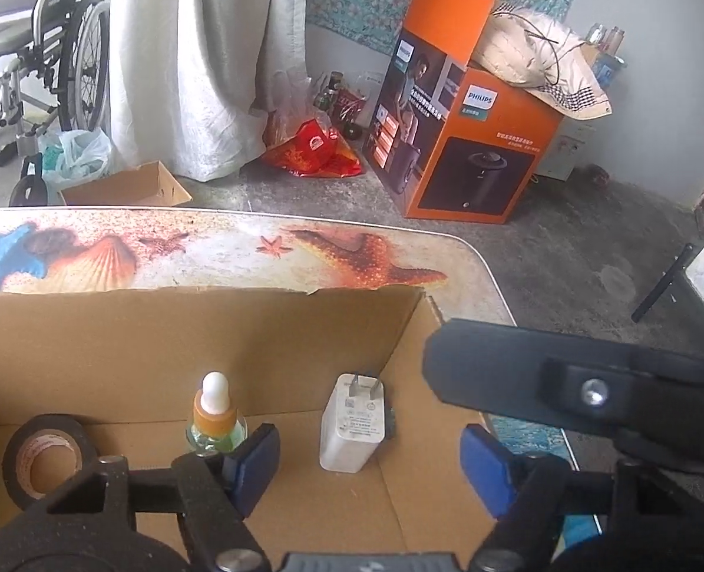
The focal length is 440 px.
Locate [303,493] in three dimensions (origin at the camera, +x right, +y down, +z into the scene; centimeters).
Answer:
(-3.1, 12.9, 25.2)

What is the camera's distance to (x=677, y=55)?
1801 millimetres

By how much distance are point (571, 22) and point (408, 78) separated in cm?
110.8

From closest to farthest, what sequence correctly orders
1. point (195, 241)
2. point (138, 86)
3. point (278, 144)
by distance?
1. point (195, 241)
2. point (138, 86)
3. point (278, 144)

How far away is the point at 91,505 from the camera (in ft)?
0.243

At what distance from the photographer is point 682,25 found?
1.650 meters

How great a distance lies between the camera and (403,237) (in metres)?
0.476

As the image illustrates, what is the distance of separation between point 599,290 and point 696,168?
2.151 metres

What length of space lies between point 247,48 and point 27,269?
985 millimetres

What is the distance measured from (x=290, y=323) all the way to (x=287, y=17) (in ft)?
3.693

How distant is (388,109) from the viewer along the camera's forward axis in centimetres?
149.3

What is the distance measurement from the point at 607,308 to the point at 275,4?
1462mm

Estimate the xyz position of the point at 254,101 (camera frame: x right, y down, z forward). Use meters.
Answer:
(-0.322, -0.610, 1.336)

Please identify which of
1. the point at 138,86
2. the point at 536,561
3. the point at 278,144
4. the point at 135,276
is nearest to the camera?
the point at 536,561

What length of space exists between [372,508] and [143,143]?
1.176 metres

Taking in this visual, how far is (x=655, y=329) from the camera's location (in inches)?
55.37

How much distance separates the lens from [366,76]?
177.7 cm

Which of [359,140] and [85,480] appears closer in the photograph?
[85,480]

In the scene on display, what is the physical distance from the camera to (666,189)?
2606mm

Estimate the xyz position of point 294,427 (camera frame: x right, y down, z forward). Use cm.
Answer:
(-4.0, 9.5, 28.5)

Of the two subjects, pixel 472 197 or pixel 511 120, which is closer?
pixel 511 120

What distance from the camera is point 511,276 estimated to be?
4.502 ft

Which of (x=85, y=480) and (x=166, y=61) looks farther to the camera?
(x=166, y=61)
